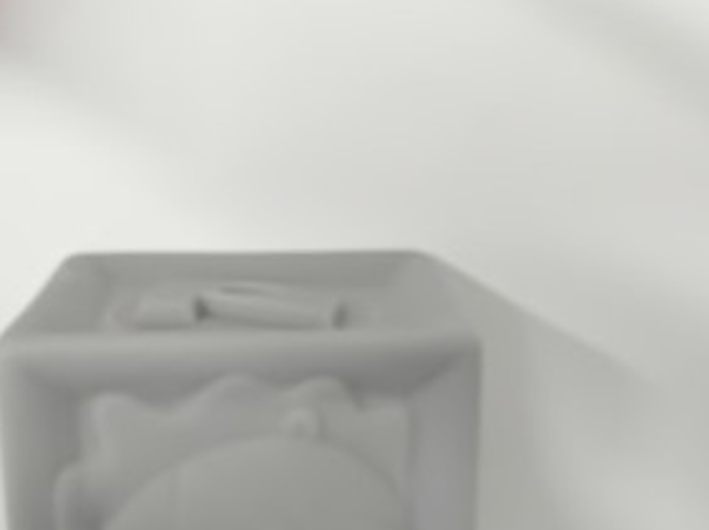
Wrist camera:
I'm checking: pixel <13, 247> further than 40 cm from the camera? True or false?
false
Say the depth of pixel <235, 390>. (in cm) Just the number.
14.2
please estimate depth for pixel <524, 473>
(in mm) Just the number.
200
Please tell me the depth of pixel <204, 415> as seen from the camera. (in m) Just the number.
0.142
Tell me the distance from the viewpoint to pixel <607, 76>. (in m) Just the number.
0.188
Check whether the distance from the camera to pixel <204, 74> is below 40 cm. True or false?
true
